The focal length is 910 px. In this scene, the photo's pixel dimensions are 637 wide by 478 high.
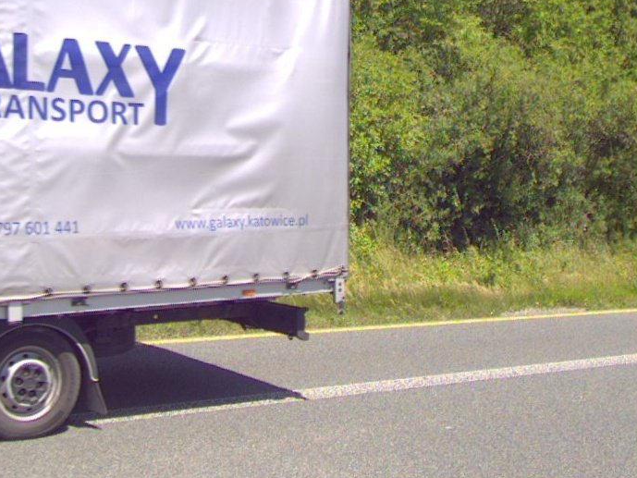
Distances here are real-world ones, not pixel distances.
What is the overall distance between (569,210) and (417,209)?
1367 cm

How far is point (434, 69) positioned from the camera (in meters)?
7.00

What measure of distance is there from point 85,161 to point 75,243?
0.48 m

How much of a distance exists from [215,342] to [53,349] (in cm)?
110

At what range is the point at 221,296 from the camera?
589cm

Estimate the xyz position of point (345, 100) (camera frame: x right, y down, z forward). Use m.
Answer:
(0.18, -0.96, 6.60)

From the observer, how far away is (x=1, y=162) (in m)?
5.00

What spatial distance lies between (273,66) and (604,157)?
16068 mm

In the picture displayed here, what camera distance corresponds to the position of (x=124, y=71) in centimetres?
548

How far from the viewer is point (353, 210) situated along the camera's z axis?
671 cm

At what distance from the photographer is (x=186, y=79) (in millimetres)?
5732

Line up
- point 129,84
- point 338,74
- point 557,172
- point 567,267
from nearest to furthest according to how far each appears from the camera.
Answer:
point 129,84
point 338,74
point 567,267
point 557,172

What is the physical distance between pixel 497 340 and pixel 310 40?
4643 millimetres

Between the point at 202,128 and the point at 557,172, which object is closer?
the point at 202,128

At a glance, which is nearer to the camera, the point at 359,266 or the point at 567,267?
the point at 359,266

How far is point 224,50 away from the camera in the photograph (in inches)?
233

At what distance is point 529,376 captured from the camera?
26.5ft

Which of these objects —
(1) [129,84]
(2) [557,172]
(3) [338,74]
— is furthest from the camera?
(2) [557,172]

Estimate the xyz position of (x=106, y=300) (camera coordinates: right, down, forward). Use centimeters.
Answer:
(-131, 36, 551)

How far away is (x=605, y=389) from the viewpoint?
7615 millimetres

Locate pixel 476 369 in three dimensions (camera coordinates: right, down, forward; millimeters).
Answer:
(1344, 1084, 8256)

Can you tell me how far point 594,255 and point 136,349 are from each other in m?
14.9
